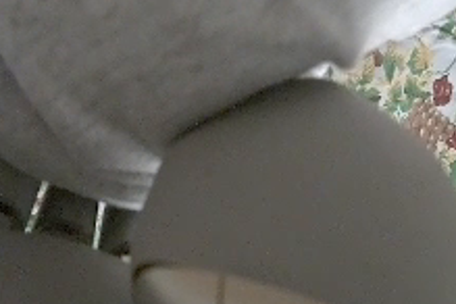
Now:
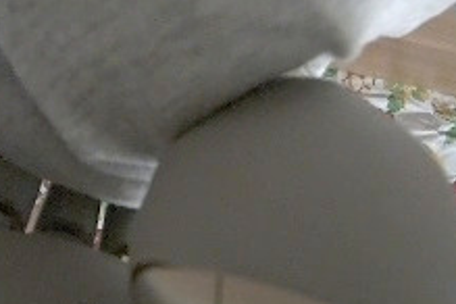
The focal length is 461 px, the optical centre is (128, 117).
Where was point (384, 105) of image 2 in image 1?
out of view
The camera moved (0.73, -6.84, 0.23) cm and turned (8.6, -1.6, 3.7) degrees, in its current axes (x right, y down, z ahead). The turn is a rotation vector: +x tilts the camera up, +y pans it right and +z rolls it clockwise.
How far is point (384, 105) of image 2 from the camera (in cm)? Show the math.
Match in image 1: out of view, so can't triangulate
Estimated depth ≈ 63.7 cm
